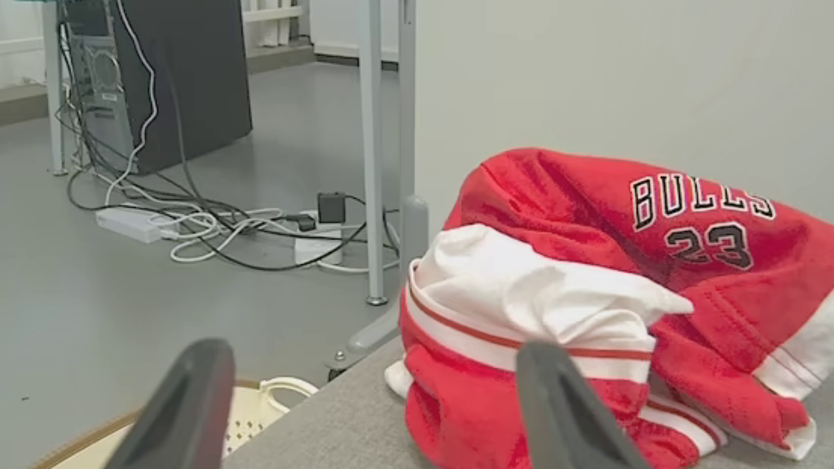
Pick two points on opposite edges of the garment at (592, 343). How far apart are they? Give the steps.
True span ≈ 18.6 cm
Edges: (405, 291), (800, 401)
Apparent span = sqrt((800 - 405)^2 + (401 - 291)^2) = 410 px
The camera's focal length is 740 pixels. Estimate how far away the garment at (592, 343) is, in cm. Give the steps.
Depth = focal length * true span / apparent span = 740 * 18.6 / 410 = 33.6 cm
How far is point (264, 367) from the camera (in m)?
1.11
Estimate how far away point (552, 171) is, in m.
0.36
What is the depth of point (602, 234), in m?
0.35
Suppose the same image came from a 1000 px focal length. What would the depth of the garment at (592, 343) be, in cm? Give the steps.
Depth = focal length * true span / apparent span = 1000 * 18.6 / 410 = 45.4 cm
